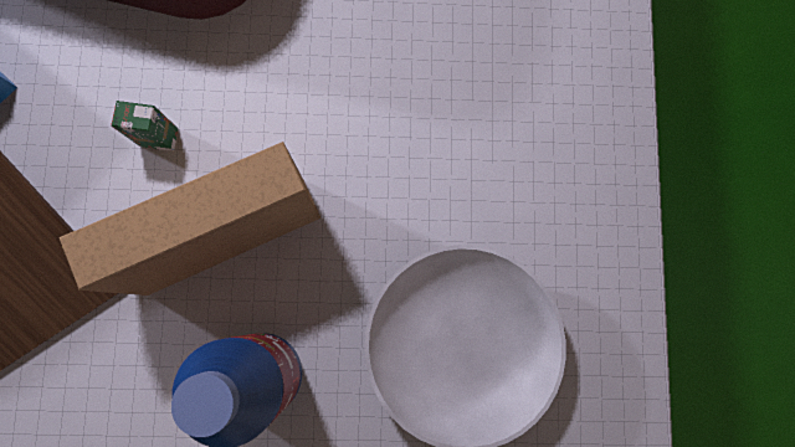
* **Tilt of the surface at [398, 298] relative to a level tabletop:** 46°
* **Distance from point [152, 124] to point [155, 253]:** 4.5 inches
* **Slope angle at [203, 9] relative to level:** 90°
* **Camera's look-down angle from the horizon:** 81°
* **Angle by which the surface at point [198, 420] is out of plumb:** 90°
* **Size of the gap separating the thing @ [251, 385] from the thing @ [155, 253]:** 2.3 inches
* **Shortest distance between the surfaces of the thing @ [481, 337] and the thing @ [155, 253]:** 2.8 inches
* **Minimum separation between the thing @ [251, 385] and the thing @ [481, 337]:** 1.9 inches
